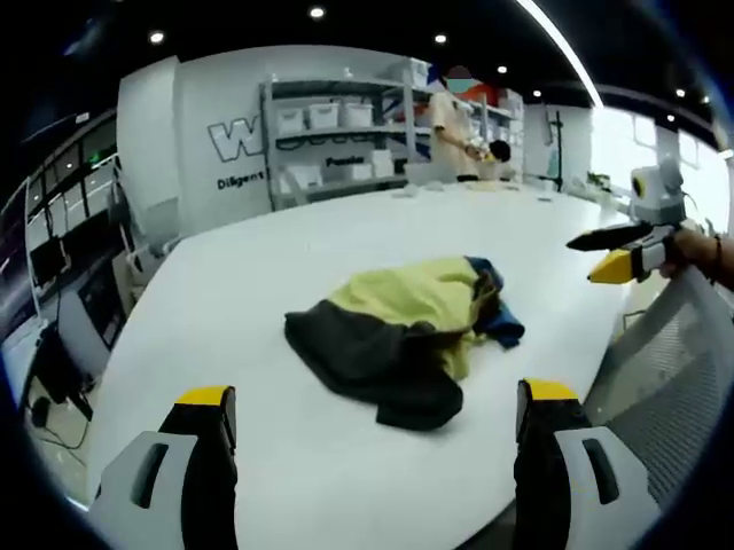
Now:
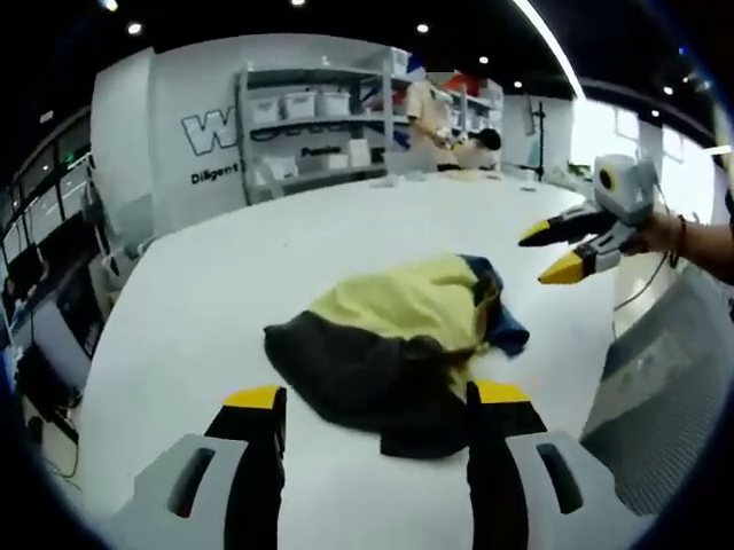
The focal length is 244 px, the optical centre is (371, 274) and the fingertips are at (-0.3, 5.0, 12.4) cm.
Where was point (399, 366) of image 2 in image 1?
[399, 348]
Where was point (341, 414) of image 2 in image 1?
[346, 387]
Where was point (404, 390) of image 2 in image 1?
[402, 367]
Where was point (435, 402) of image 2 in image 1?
[429, 379]
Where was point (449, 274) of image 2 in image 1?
[452, 272]
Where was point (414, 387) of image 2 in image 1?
[411, 365]
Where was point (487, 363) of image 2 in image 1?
[483, 353]
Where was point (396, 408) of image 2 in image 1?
[394, 383]
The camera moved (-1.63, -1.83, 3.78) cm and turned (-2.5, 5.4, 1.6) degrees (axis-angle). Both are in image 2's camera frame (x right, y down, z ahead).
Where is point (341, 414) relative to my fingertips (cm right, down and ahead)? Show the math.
Match in image 1: (346, 387)
Lens distortion: too large to triangulate
Depth by eye ≈ 18.3 cm
Right of the camera ≈ -2.6 cm
Down from the camera ≈ 12.0 cm
From the fingertips = (right, down, depth) − fingertips = (-2.6, 12.0, 18.3) − (-0.3, 5.0, 12.4) = (-2.3, 7.0, 5.9) cm
Between the fingers? no
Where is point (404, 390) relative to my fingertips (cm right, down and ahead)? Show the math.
Match in image 1: (402, 367)
Lens distortion: too large to triangulate
Depth by eye ≈ 18.7 cm
Right of the camera ≈ 2.7 cm
Down from the camera ≈ 9.7 cm
From the fingertips = (right, down, depth) − fingertips = (2.7, 9.7, 18.7) − (-0.3, 5.0, 12.4) = (3.0, 4.7, 6.3) cm
Between the fingers? no
